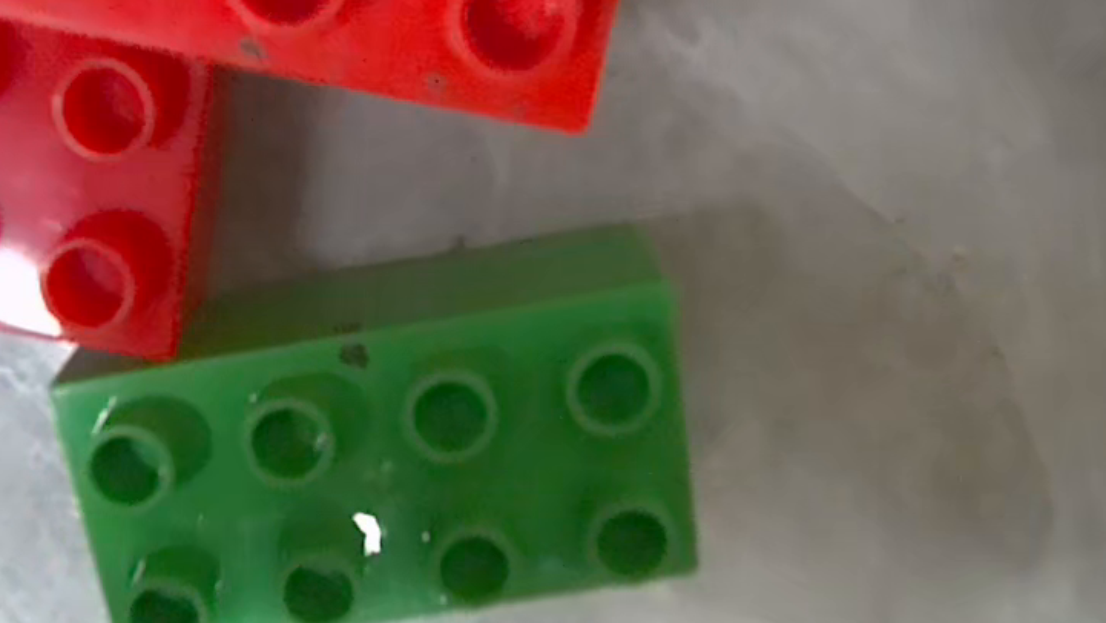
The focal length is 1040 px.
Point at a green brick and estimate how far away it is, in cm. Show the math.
Location: (401, 438)
Edges: (79, 491), (681, 395)
Size in pixels = √((681 − 79)² + (491 − 395)²) = 610 px
Real size ≈ 6.1 cm
Depth = focal length × real size ÷ size in pixels = 1040 × 6.1 ÷ 610 = 10.4 cm
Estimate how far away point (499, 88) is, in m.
0.078
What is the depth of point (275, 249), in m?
0.122
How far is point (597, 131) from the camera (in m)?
0.118
